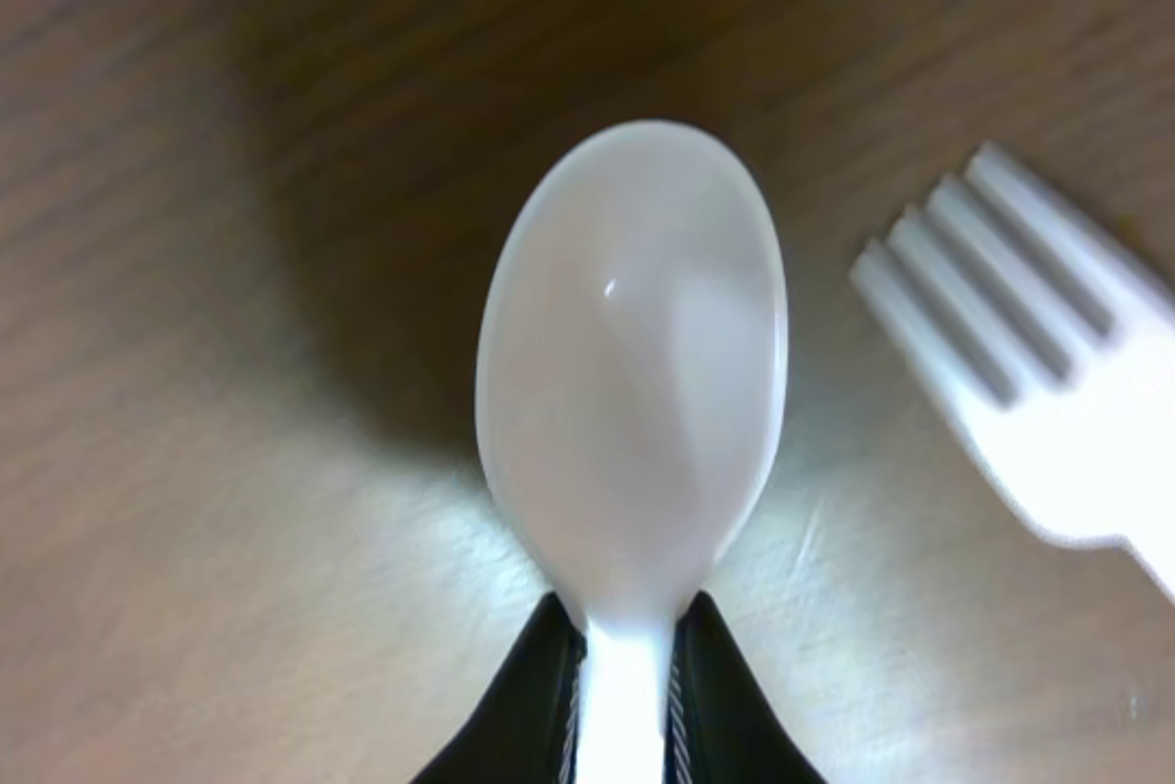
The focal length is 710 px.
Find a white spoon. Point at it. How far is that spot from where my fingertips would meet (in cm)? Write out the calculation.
Where the fingertips would meet: at (618, 648), depth ≈ 9.5 cm
White spoon: at (634, 323), depth ≈ 7.8 cm
Forward = object depth − fingertip depth = 7.8 − 9.5 = -1.7 cm
Right of the fingertips ≈ 0.2 cm
Down from the fingertips ≈ -4.2 cm
Distance = √(forward² + right² + down²) = √((-1.7)² + 0.2² + (-4.2)²) = 4.5 cm
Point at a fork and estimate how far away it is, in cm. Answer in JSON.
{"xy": [1078, 377], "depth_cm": 7.8}
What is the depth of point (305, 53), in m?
0.069
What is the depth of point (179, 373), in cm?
8.5
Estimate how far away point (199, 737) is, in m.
0.117
